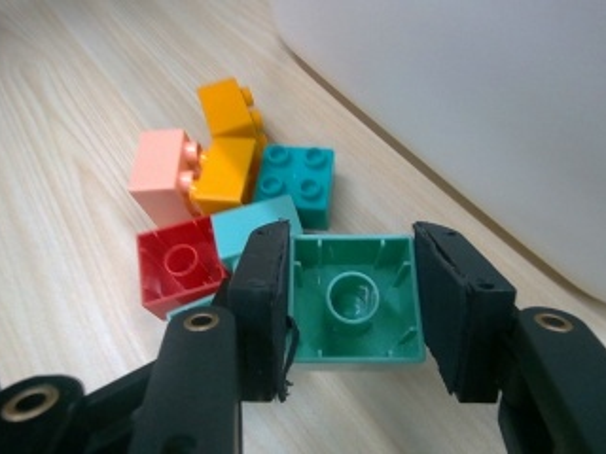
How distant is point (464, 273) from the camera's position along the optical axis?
0.248 ft

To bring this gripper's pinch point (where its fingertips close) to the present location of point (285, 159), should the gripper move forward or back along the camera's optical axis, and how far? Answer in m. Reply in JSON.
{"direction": "forward", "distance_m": 0.064}

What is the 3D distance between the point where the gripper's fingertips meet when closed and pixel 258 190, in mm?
71

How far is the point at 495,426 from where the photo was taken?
13.8 cm

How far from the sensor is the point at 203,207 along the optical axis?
0.16 m

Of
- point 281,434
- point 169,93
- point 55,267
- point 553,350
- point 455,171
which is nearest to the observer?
point 553,350

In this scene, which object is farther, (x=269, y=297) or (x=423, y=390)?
(x=423, y=390)

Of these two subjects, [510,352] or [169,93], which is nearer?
[510,352]

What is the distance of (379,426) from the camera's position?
143 millimetres

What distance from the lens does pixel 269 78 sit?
9.26 inches

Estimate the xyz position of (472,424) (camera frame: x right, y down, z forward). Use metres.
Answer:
(0.059, 0.068, 0.140)

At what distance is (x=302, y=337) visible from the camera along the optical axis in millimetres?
98

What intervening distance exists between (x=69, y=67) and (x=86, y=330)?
0.576ft

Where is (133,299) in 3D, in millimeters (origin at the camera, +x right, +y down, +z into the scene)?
(-72, 31, 176)

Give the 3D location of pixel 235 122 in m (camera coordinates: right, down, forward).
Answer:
(-0.029, -0.045, 0.177)

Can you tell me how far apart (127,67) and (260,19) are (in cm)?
8.8

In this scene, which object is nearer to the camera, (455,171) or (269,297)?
(269,297)

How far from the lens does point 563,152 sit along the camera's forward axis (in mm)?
116

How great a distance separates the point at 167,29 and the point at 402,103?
7.10 inches

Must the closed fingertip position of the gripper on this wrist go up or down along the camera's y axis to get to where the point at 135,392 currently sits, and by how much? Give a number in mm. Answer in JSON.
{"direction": "down", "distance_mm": 19}

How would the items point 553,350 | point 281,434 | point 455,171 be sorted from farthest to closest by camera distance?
point 455,171 → point 281,434 → point 553,350

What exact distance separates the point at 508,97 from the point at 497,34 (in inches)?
0.74

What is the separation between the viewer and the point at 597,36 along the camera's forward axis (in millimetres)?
89

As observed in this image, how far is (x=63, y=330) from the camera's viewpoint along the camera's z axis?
173 millimetres

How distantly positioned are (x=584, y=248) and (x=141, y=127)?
21.3 centimetres

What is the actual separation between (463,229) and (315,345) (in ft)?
0.35

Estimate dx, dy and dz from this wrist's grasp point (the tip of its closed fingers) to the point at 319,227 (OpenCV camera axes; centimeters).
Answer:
(-0.5, -0.6, 6.9)
